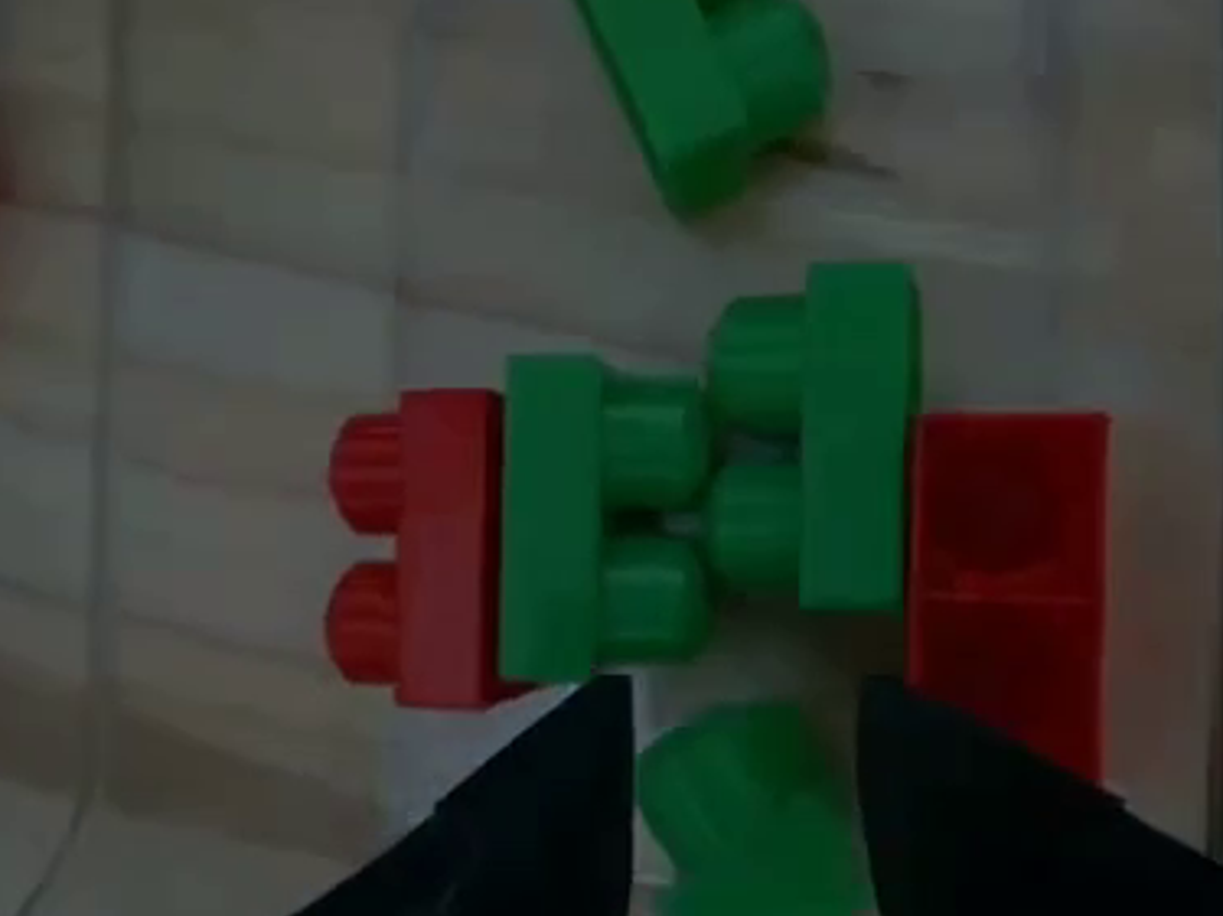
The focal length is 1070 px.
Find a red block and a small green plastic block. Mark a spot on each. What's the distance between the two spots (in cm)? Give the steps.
Red block: at (1009, 467), depth ≈ 18.2 cm
Small green plastic block: at (712, 47), depth ≈ 19.9 cm
Difference across the image ≈ 9.5 cm
Depth difference = 19.9 - 18.2 = 1.7 cm
Total distance = √(difference across the image² + depth difference²) = √(9.5² + 1.7²) = 9.7 cm
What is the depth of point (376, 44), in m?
0.253
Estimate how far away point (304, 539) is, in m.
0.254
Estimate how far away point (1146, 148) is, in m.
0.216
